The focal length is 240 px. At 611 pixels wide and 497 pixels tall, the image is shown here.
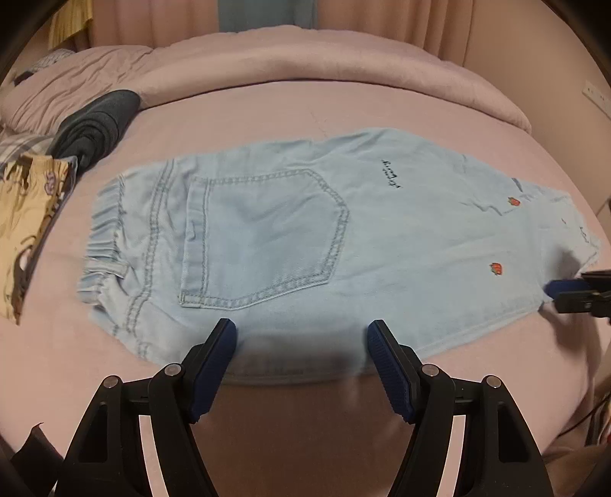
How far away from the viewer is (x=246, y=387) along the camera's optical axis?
0.330ft

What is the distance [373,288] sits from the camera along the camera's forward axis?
0.424ft

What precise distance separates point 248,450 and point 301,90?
1.519 feet

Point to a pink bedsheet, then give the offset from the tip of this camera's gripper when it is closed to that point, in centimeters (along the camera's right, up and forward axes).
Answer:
(267, 111), offset (-5.1, 24.0, 14.9)

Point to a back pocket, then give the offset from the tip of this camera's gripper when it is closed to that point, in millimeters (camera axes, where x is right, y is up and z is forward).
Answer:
[264, 237], offset (-24, 47, 8)

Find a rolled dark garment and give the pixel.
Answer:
(95,127)

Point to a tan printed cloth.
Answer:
(30, 213)

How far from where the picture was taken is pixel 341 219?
148 millimetres

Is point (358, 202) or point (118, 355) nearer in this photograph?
point (118, 355)

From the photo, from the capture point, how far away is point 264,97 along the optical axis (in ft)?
1.027

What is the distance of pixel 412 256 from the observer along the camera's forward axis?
14.2 centimetres

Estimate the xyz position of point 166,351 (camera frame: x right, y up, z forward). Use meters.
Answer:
(-0.072, -0.049, 0.101)

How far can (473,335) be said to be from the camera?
0.380 feet

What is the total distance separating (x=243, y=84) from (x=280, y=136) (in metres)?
0.245

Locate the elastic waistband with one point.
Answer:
(104, 244)

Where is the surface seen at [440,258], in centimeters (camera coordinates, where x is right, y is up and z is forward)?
(9.4, 0.0, 14.3)

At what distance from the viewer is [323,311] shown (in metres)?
0.119

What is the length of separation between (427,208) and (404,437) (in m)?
0.159

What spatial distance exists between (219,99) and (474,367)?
470 mm

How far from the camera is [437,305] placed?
12.5cm

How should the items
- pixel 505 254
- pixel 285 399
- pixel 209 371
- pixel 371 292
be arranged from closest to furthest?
pixel 209 371 < pixel 285 399 < pixel 371 292 < pixel 505 254

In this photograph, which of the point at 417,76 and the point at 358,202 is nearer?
the point at 358,202
